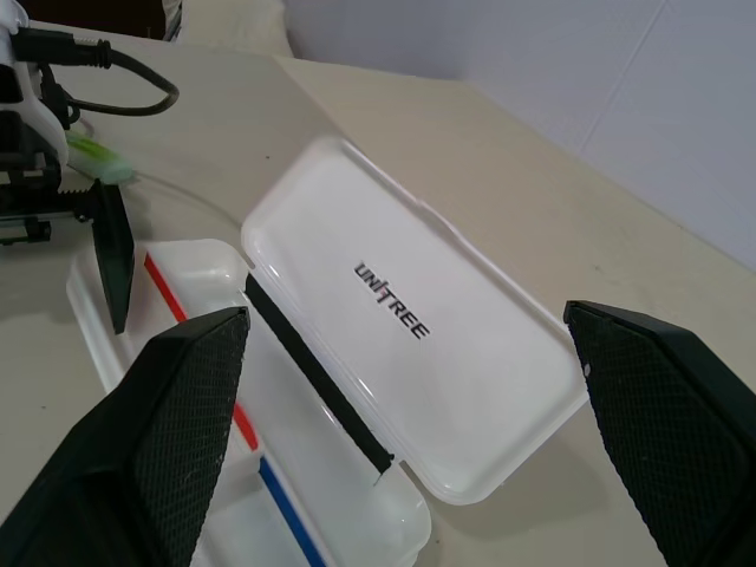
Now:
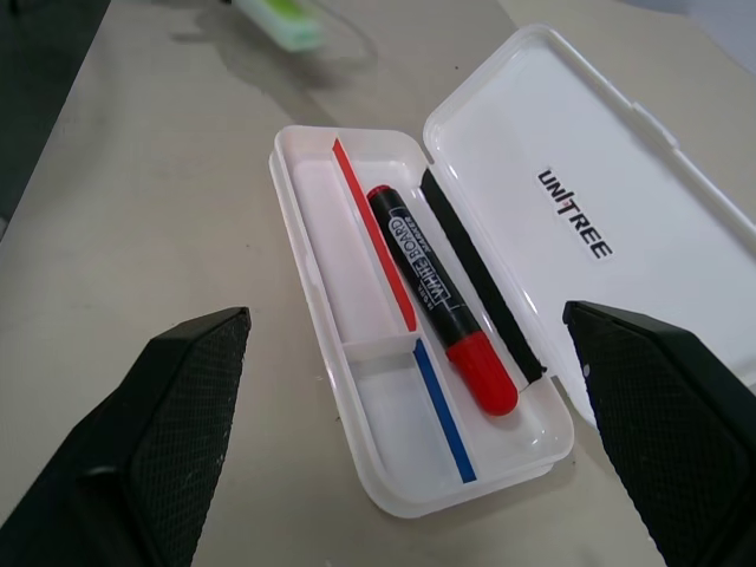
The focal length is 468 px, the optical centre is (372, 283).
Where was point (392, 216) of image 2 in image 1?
hidden
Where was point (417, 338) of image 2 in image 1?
[260, 456]
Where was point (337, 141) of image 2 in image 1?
[147, 256]
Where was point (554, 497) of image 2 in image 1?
out of view
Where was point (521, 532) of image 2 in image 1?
out of view
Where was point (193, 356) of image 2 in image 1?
on the gripper
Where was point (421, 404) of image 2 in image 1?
[275, 529]
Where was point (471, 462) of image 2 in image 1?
out of view
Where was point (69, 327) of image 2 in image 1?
out of view
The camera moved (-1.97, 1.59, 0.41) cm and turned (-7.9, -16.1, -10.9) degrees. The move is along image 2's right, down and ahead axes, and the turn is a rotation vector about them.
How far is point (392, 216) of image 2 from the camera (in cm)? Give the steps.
Match in image 1: hidden, so can't triangulate
Depth by eye ~ 23.7 cm
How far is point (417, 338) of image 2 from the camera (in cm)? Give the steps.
Match in image 1: (260, 456)
Lens distortion: small
Corrected for the turn = (260, 456) rotated by (7.9, 16.1, 10.9) degrees = (372, 371)
Parallax in x = 372 - 417 = -45 px
Pixels from centre = 372 - 372 = 0 px
Depth = (focal length * move right - pixels from centre * move ahead) / parallax = (468 * (-1.97) - 0 * 0.41) / (-45) = (-921.96 - 0) / (-45) = -921.96 / (-45) = 20.5 cm
